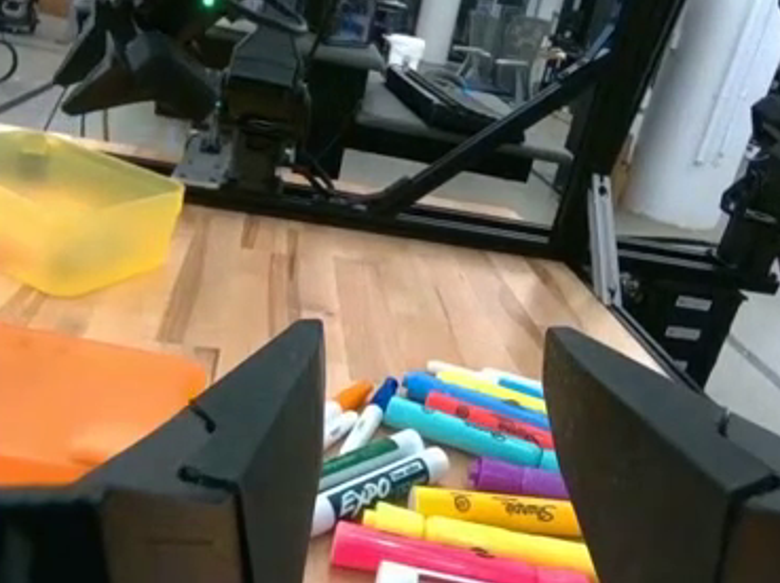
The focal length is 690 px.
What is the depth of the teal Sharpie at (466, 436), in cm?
39.9
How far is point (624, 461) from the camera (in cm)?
7.9
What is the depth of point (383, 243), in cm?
72.5
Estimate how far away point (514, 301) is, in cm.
64.7
